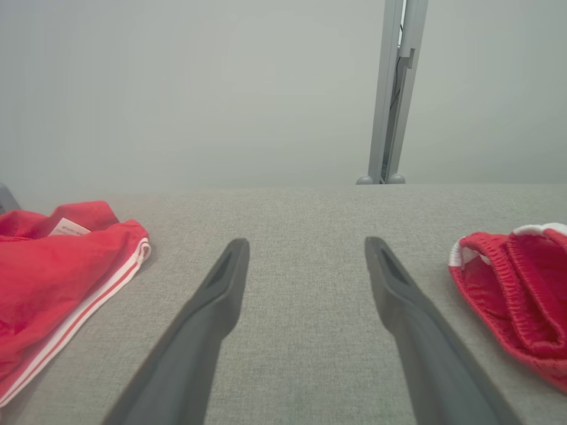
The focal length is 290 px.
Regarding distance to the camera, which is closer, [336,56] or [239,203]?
[239,203]

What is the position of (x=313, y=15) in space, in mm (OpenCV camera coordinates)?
(53, -345, 514)

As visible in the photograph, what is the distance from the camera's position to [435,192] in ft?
1.191

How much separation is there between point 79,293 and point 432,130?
654 mm

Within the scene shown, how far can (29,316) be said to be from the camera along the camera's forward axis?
0.691ft

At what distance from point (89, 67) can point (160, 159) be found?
0.705 feet

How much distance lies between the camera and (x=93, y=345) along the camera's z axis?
210 millimetres

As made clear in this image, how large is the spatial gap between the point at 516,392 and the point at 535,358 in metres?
0.024

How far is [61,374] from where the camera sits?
19.4 cm

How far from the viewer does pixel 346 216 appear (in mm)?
317

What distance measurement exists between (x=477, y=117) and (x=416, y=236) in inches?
18.42

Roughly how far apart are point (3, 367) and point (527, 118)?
33.05 inches

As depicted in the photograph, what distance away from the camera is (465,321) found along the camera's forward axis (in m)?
0.187

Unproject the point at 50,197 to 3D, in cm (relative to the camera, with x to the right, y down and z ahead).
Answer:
(-61.5, -3.9, 81.5)

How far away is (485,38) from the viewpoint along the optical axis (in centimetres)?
49.9

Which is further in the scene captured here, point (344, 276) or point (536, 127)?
point (536, 127)

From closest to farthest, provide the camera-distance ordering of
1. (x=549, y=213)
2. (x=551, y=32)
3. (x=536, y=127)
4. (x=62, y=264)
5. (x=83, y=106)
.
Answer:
(x=62, y=264) → (x=549, y=213) → (x=551, y=32) → (x=536, y=127) → (x=83, y=106)

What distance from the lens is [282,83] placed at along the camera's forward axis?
0.582m

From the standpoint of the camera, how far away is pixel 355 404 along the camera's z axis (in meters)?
0.156

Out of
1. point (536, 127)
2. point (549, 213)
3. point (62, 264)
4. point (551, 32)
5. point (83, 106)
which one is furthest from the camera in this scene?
point (83, 106)

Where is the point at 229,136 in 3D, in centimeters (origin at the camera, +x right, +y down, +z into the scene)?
(-11.6, -16.6, 65.6)

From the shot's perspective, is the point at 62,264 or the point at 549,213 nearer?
the point at 62,264

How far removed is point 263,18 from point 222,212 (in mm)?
389
